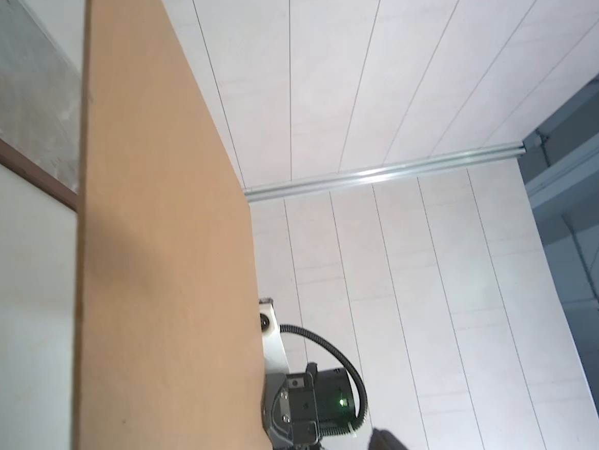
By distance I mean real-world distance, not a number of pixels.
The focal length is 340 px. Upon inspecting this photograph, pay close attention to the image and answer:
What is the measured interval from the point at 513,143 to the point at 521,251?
256 millimetres

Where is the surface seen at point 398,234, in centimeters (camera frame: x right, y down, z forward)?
(25.6, 2.8, 97.2)

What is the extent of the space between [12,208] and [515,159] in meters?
1.116

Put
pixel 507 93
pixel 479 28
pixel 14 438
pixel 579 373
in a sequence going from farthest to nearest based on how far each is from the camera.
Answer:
pixel 579 373 → pixel 507 93 → pixel 479 28 → pixel 14 438

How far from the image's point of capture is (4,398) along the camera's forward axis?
0.249 meters

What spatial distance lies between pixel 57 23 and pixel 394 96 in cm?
59.2

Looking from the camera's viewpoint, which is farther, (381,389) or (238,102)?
(381,389)

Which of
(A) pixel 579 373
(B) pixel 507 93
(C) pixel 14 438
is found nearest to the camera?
(C) pixel 14 438

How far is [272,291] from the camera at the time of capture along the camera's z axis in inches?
36.10

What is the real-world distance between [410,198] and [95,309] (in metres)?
0.985

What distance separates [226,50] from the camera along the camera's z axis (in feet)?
1.831

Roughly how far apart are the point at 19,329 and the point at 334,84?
608 mm

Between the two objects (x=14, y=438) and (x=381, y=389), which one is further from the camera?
(x=381, y=389)

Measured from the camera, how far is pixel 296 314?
90.2 centimetres

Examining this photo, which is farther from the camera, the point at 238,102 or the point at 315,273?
the point at 315,273

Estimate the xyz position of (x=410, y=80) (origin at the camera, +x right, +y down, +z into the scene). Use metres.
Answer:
(0.201, -0.251, 0.707)

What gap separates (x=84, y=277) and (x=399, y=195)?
984 mm

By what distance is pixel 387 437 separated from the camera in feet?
0.298

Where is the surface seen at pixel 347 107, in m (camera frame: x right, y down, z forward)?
(0.091, -0.221, 0.742)

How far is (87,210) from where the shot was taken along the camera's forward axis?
7.1cm

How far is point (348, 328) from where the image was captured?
901 millimetres

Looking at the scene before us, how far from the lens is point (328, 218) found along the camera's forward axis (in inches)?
38.72

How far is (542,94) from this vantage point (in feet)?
2.673
